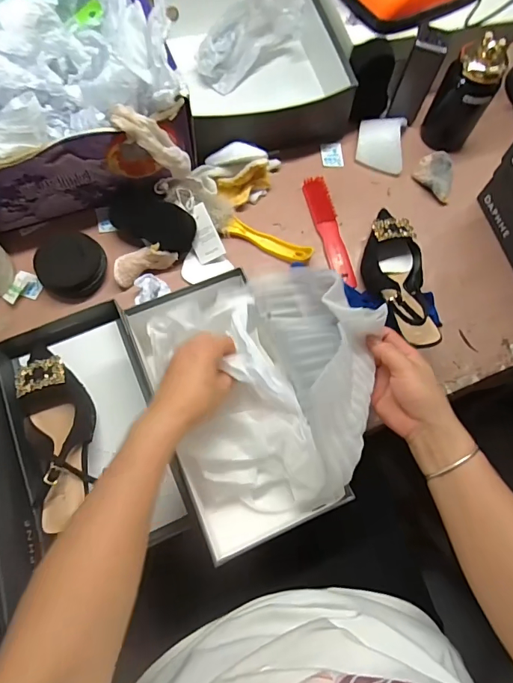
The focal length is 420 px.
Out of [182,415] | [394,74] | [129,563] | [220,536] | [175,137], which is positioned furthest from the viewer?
[394,74]

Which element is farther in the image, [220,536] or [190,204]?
[190,204]

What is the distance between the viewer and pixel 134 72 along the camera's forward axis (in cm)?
49.8

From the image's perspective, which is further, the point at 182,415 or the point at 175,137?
the point at 175,137

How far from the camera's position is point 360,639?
0.342m

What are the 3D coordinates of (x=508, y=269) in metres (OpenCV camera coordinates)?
(0.375, -0.107, 0.624)

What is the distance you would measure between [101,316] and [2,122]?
0.828ft

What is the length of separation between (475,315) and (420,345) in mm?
145

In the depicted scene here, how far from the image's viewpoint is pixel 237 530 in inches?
19.60

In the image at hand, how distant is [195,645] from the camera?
422 millimetres

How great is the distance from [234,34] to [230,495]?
706mm

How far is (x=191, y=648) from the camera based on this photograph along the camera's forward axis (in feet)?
1.385

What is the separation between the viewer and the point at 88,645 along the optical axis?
0.907ft

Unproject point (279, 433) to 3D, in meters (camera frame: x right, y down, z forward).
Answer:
(0.026, 0.104, 0.477)

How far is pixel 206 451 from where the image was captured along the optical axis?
18.86 inches

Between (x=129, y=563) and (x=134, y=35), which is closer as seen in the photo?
(x=129, y=563)

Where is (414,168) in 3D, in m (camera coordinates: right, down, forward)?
(0.254, -0.278, 0.676)

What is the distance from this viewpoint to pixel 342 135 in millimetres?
695

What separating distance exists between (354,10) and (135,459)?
2.310 ft

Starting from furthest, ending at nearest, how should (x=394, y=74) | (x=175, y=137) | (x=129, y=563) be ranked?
1. (x=394, y=74)
2. (x=175, y=137)
3. (x=129, y=563)

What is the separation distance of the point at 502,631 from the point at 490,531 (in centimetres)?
7.9

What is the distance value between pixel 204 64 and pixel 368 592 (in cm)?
78.9

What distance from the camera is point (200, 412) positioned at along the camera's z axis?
1.317ft
